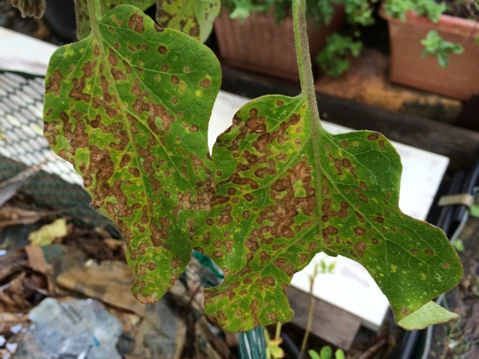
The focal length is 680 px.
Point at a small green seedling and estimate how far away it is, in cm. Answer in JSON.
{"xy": [439, 48], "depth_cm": 115.1}
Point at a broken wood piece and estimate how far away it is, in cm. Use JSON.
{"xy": [104, 284], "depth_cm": 96.3}
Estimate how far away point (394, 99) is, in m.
1.319
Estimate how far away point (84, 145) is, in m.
0.600
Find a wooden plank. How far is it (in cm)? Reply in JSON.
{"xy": [324, 319], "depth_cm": 95.9}
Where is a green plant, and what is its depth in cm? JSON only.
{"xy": [312, 279], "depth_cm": 85.2}
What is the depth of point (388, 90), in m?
1.322
